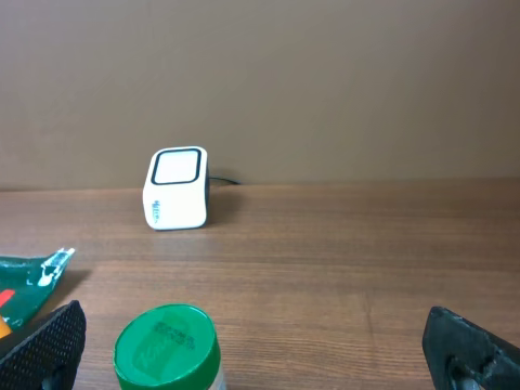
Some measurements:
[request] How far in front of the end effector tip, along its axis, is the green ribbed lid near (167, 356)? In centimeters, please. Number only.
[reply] 7.9
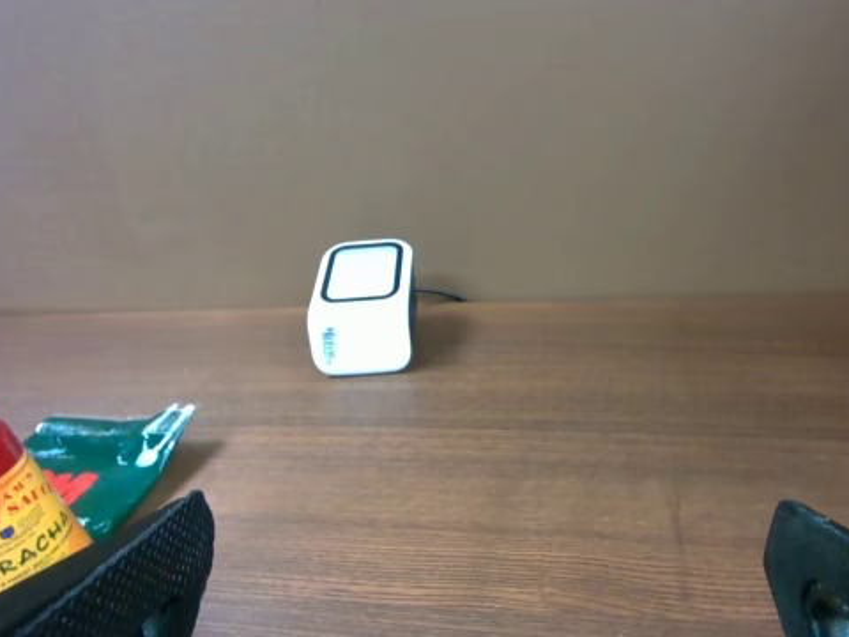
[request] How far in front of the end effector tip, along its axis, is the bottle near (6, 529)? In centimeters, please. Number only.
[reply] 9.7
